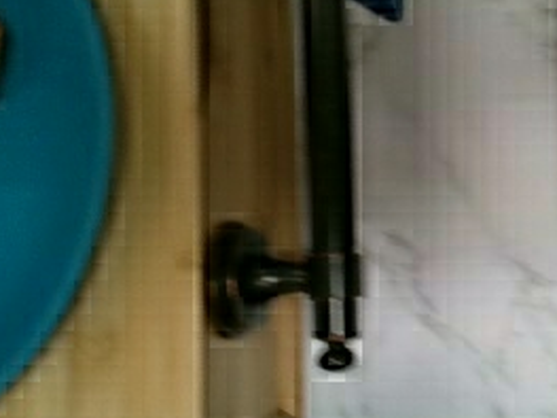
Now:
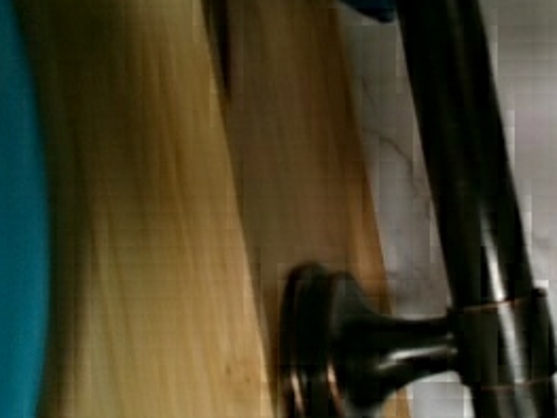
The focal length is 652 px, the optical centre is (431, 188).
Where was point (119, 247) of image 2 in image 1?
[135, 188]
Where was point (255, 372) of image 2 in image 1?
[189, 257]
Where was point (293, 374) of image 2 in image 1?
[212, 271]
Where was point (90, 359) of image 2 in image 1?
[111, 240]
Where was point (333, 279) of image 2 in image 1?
[249, 231]
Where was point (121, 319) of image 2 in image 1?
[130, 223]
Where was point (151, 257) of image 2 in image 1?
[149, 195]
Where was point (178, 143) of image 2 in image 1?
[172, 142]
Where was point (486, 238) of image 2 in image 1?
[333, 219]
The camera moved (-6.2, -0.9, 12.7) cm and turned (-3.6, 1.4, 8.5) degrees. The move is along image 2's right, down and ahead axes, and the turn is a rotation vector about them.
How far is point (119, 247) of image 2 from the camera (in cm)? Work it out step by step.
Match in image 1: (135, 188)
Lens distortion: small
Without the rotation = (135, 188) rotated by (3.6, -1.4, -8.5) degrees = (116, 192)
Parallax in y = 192 - 247 = -55 px
Pixels from centre = 192 - 188 = 4 px
Depth = (focal length × move down - pixels from centre × move ahead) / parallax = (652 × (-0.9) - 4 × 12.7) / (-55) = (-586.8 - 50.8) / (-55) = -637.6 / (-55) = 11.6 cm
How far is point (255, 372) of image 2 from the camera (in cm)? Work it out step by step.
Match in image 1: (189, 257)
Lens distortion: small
Without the rotation = (189, 257) rotated by (3.6, -1.4, -8.5) degrees = (182, 253)
Parallax in y = 253 - 372 = -119 px
Pixels from centre = 253 - 188 = 65 px
Depth = (focal length × move down - pixels from centre × move ahead) / parallax = (652 × (-0.9) - 65 × 12.7) / (-119) = (-586.8 - 825.5) / (-119) = -1412.3 / (-119) = 11.9 cm
